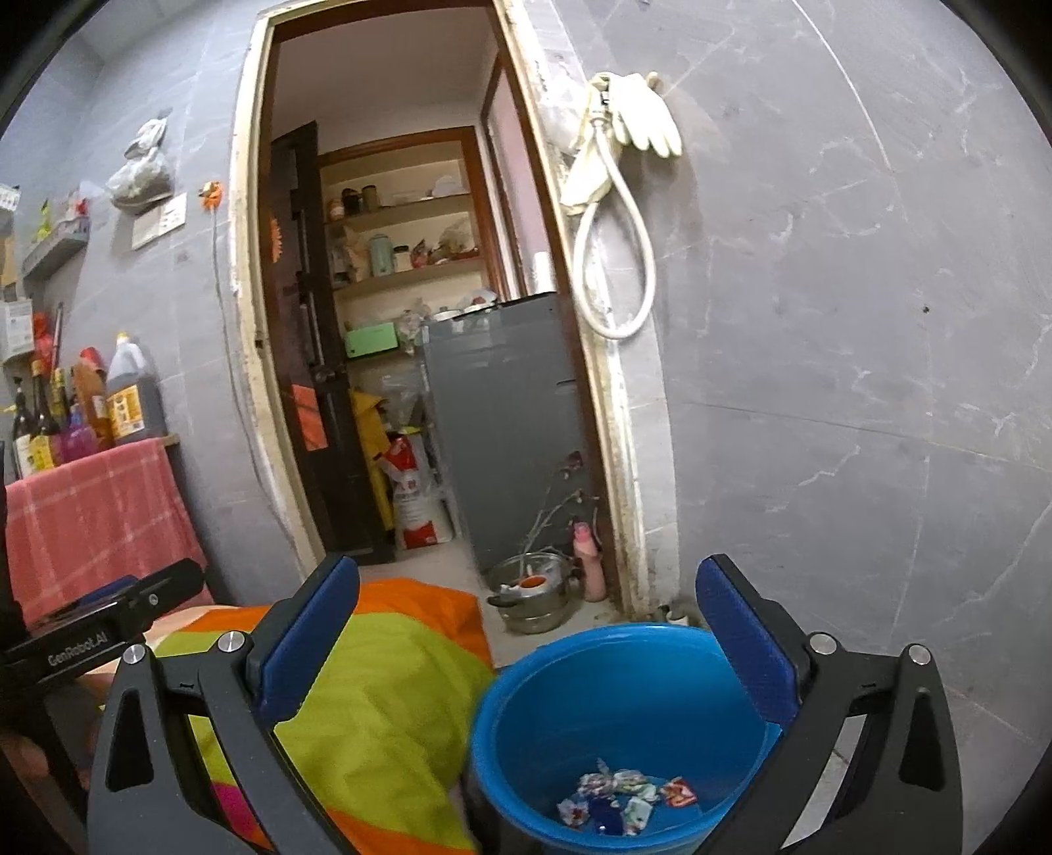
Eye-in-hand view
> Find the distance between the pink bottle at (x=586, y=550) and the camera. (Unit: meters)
1.07 meters.
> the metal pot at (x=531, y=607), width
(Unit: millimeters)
I'd put it at 205 millimeters.
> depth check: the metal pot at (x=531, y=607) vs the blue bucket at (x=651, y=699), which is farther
It would be the metal pot.
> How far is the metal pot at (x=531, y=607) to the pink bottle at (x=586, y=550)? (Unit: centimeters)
Around 22 centimeters.
